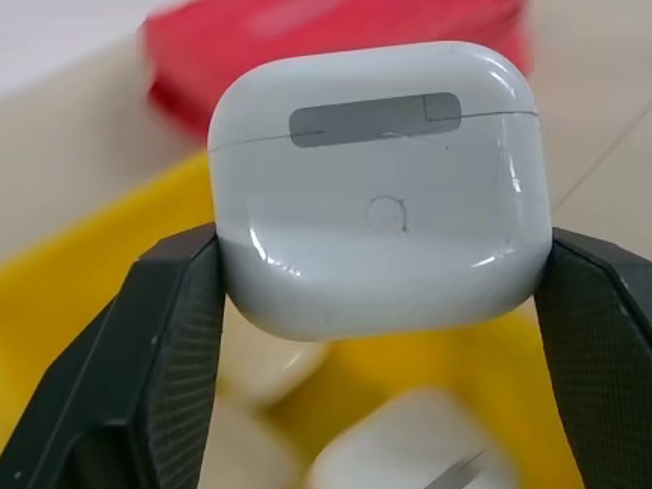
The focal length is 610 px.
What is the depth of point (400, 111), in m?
0.09
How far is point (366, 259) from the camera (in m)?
0.09
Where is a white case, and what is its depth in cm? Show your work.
Pixel: (378, 173)
Edges: (214, 210), (543, 172)
Apparent span = √((543 - 214)² + (210 - 172)²) = 331 px
Actual span ≈ 5.1 cm
Distance from the camera = focal length · actual span / apparent span = 610 · 5.1 / 331 = 9.4 cm
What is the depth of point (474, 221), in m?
0.09
